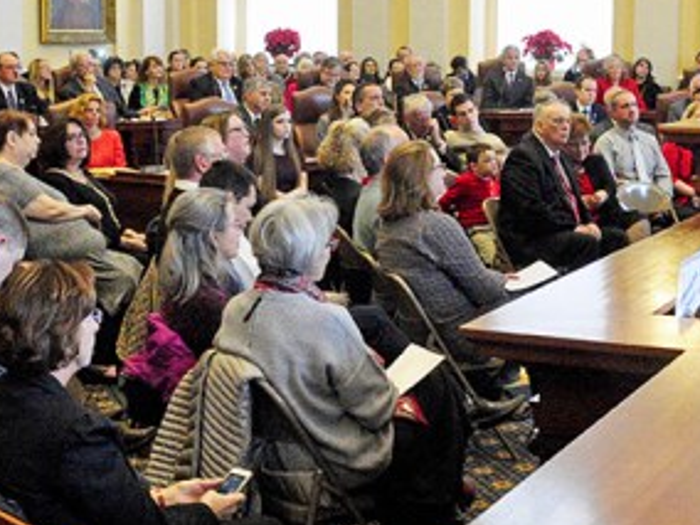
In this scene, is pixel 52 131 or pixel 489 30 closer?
pixel 52 131

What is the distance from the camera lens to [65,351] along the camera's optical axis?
9.65 ft

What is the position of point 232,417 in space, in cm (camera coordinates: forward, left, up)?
(355, 27, -36)

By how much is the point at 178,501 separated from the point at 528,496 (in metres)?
1.31

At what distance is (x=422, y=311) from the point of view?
4855 millimetres

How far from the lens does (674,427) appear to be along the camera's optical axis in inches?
96.0

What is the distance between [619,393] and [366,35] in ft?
41.9

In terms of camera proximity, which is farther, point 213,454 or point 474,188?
point 474,188

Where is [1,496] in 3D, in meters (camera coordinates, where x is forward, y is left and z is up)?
(3.12, 0.71, -0.47)

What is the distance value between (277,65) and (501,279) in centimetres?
1009

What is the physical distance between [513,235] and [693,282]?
3087 mm

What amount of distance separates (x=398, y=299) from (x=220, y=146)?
1431mm

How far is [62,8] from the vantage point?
1470 cm

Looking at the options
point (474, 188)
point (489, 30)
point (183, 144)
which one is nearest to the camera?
point (183, 144)

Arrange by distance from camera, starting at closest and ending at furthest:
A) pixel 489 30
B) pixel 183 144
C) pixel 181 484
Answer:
pixel 181 484 < pixel 183 144 < pixel 489 30

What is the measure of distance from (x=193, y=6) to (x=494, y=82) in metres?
5.03

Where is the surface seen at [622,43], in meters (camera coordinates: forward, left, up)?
(14.89, -2.75, 2.21)

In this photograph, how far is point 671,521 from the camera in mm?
2008

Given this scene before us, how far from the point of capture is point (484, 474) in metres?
5.29

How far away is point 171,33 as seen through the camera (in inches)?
655

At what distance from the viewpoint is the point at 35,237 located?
234 inches

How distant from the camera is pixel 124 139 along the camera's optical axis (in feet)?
36.3

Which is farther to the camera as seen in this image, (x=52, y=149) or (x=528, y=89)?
(x=528, y=89)
